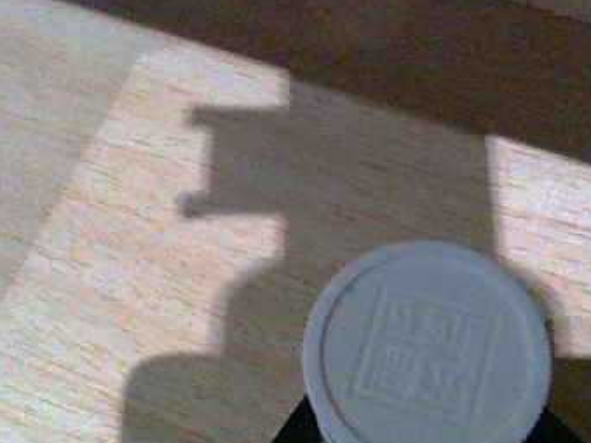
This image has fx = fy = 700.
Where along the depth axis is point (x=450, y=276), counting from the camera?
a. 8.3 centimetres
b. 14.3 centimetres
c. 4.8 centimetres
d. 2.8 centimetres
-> a
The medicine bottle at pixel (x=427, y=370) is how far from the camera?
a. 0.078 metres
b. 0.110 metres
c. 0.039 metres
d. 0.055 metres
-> a
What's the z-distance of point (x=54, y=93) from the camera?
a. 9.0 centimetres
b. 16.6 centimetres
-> b
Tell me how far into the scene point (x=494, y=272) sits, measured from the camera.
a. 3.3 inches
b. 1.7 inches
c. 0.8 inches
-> a
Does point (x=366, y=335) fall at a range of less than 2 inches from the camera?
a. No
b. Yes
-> a
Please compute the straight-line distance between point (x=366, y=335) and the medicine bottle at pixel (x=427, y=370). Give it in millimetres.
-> 8 millimetres
